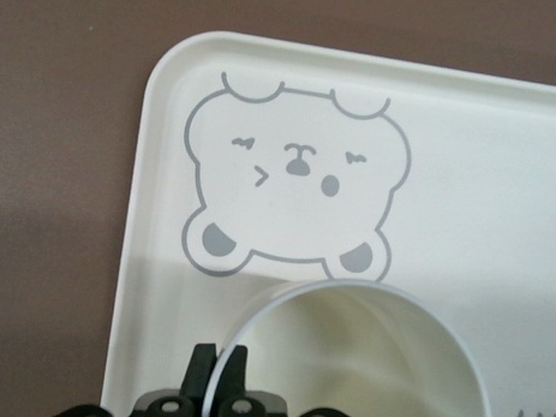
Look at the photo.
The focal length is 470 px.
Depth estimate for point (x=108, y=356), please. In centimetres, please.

18.3 cm.

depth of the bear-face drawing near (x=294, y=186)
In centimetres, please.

20.9 cm.

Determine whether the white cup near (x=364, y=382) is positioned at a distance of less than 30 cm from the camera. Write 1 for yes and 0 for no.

1

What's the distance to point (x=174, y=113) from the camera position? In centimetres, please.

20.2 cm.

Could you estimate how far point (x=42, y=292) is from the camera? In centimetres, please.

19.2 cm.

